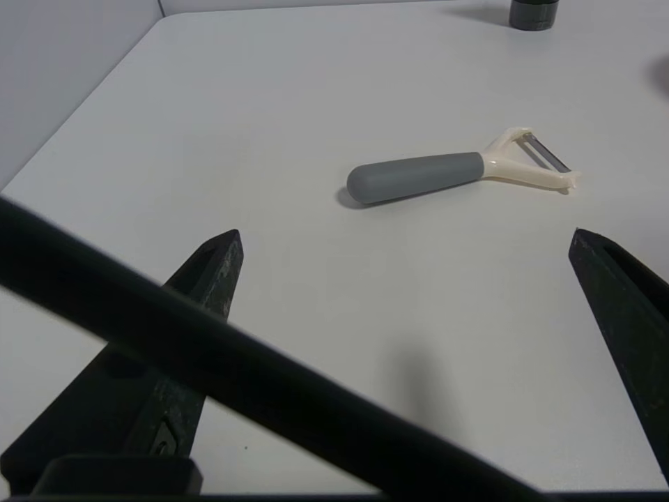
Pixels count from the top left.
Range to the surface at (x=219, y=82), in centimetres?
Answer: Approx. 42.5 centimetres
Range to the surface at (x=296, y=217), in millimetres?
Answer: Approx. 272 millimetres
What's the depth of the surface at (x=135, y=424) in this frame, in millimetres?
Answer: Approx. 67 millimetres
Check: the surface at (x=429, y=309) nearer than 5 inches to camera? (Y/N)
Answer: N
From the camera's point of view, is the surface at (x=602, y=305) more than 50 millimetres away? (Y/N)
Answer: Y
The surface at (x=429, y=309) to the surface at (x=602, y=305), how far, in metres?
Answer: Approx. 0.112 metres
